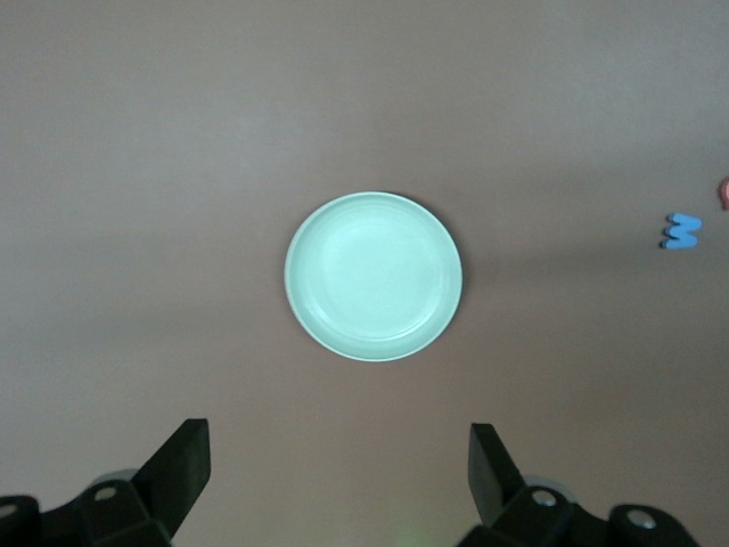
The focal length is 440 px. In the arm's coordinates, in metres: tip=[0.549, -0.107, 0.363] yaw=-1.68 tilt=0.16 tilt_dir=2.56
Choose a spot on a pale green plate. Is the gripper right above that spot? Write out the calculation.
Pale green plate: at (373, 274)
Going straight down, the gripper lands at: (380, 261)
Gap right in the picture ≈ -0.010 m
Gap up in the picture ≈ -0.014 m
Picture right, in the arm's axes = (cos(yaw), sin(yaw)) = (cos(-1.68), sin(-1.68)) = (-0.109, -0.994)
Picture up, in the arm's axes = (-sin(yaw), cos(yaw)) = (0.994, -0.109)
Move = gap right × picture right + gap up × picture up = -0.010 × (-0.109, -0.994) + (-0.014) × (0.994, -0.109) = (-0.013, 0.011) m
New position = tip + move = (0.549, -0.107) + (-0.013, 0.011) = (0.536, -0.096) m
Length of the move = √((-0.013)² + 0.011²) = 0.017 m
Lined up (within 0.02 m)? 0.017 < 0.02, so yes
